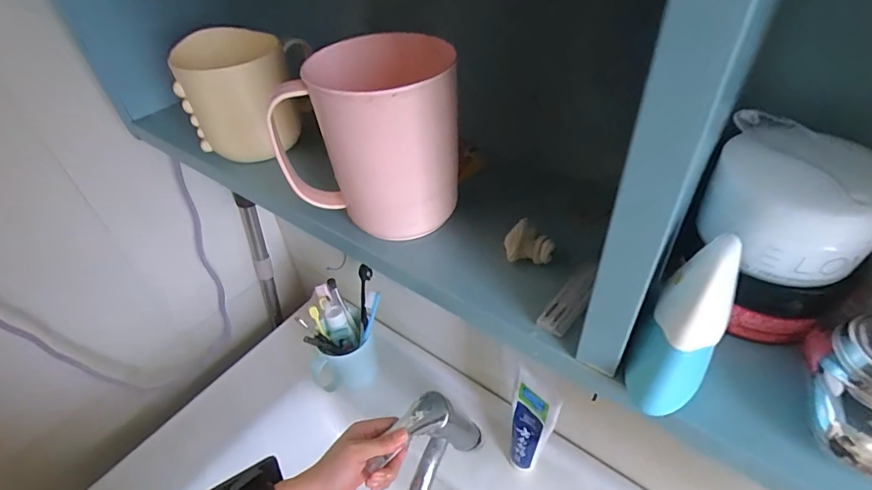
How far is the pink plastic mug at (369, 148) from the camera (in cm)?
25.7
